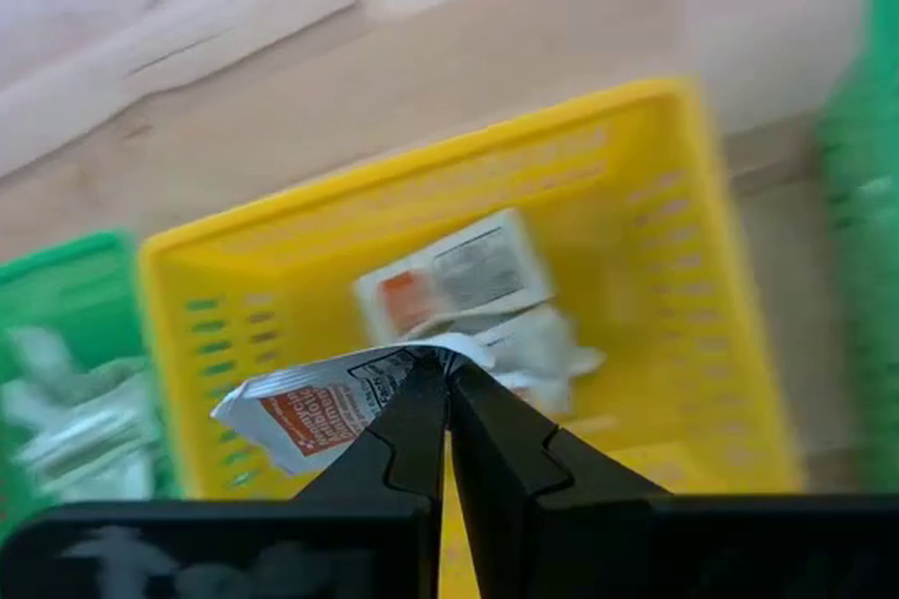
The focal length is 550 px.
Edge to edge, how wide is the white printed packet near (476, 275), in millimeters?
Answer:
approximately 27 mm
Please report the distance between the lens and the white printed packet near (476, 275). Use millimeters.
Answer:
approximately 182 mm
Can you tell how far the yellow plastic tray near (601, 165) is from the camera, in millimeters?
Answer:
approximately 159 mm
